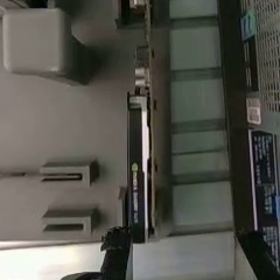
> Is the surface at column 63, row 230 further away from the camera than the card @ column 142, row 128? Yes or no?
yes
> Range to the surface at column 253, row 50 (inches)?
11.8 inches
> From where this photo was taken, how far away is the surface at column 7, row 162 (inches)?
14.0 inches
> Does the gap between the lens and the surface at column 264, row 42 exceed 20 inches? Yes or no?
no
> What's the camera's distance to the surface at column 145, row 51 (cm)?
27.2 centimeters
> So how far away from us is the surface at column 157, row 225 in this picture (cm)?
35.3 centimeters
